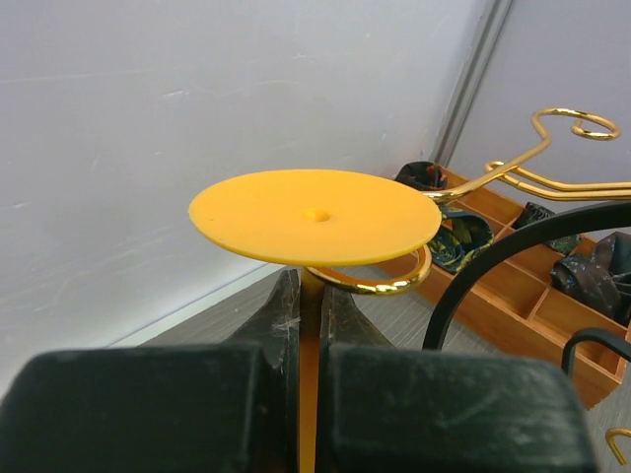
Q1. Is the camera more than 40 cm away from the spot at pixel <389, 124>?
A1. yes

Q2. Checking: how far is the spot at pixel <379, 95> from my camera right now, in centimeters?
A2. Around 48.3 cm.

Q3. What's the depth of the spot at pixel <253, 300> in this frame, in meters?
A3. About 0.422 m.

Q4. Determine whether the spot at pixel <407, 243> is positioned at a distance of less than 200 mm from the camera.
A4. yes

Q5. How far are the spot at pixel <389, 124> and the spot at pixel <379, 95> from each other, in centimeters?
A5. approx 6.6 cm

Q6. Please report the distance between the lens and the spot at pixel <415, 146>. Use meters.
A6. 0.637 m from the camera.

